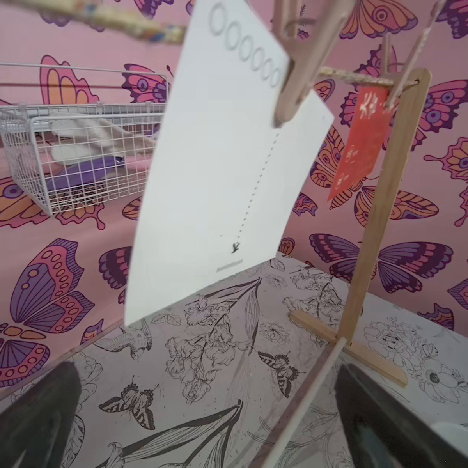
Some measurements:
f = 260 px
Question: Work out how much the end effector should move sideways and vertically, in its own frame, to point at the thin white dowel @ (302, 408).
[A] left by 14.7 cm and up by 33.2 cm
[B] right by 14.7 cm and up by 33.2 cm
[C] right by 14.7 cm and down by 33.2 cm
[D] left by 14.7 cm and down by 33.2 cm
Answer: C

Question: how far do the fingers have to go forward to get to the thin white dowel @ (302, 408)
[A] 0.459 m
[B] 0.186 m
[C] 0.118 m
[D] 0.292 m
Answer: B

